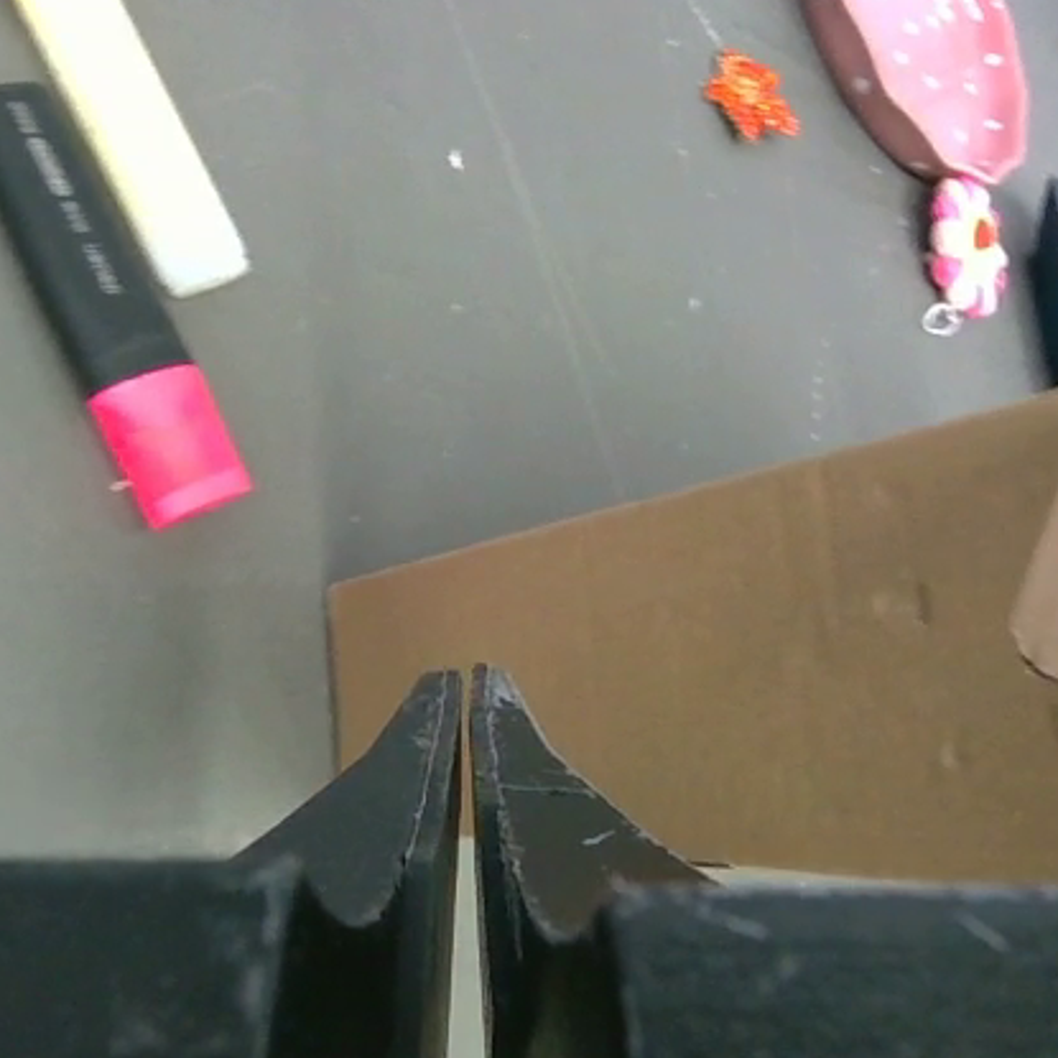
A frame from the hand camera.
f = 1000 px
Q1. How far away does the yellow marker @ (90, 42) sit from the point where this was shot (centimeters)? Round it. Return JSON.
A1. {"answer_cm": 23}

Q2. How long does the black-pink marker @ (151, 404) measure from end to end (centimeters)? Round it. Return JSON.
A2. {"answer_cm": 10}

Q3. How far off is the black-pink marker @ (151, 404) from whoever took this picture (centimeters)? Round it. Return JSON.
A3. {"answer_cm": 22}

